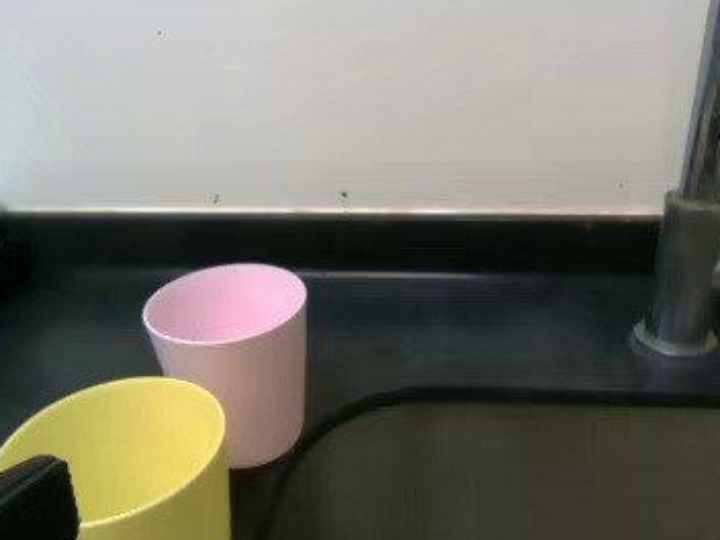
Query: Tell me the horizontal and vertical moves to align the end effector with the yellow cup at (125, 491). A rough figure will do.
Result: 0.11 m to the left and 0.13 m down should do it.
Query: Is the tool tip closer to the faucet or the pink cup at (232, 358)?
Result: The nearer one: the pink cup.
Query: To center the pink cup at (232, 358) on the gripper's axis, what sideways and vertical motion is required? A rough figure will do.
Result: The sideways and vertical offset from the gripper's axis to the pink cup at (232, 358) is 0.08 m to the left and 0.10 m down.
